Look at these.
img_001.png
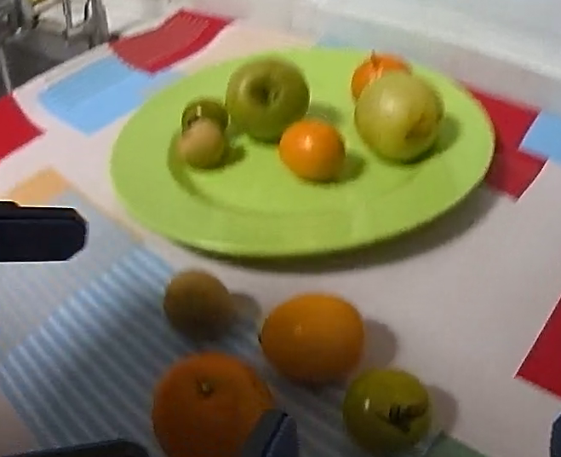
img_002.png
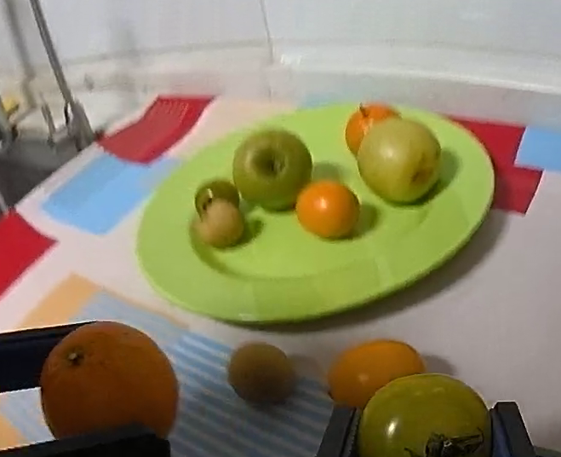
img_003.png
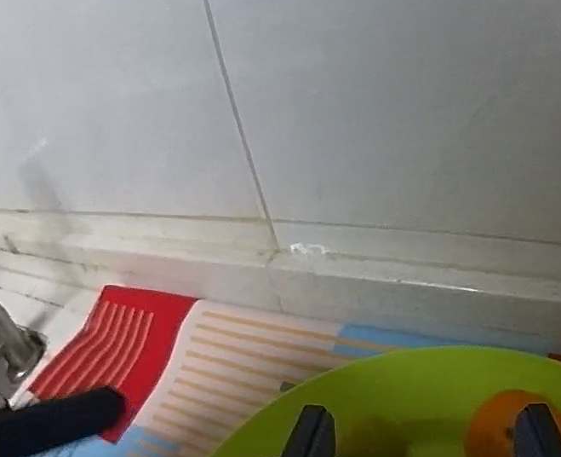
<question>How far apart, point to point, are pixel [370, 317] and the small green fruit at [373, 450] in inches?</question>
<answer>about 3.1 in</answer>
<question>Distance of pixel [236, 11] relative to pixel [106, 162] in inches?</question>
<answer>about 6.0 in</answer>
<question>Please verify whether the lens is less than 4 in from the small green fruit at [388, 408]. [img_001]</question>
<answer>no</answer>
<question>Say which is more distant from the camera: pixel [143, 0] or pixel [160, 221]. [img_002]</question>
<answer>pixel [143, 0]</answer>
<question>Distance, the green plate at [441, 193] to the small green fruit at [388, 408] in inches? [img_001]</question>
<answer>about 4.7 in</answer>
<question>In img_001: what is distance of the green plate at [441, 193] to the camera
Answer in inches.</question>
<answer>about 9.4 in</answer>
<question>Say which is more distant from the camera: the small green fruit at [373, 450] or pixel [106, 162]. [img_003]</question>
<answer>pixel [106, 162]</answer>
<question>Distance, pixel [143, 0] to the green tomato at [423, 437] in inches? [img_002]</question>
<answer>about 21.1 in</answer>
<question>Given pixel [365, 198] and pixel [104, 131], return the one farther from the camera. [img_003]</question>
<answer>pixel [104, 131]</answer>
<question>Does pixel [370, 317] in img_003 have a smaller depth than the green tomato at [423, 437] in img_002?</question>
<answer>no</answer>
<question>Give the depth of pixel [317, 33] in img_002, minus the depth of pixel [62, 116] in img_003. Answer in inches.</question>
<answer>3.6 in</answer>
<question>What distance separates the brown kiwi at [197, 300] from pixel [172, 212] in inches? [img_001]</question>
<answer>about 2.6 in</answer>
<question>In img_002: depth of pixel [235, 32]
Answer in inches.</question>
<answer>about 18.3 in</answer>
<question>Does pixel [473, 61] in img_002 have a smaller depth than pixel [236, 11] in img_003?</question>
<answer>no</answer>
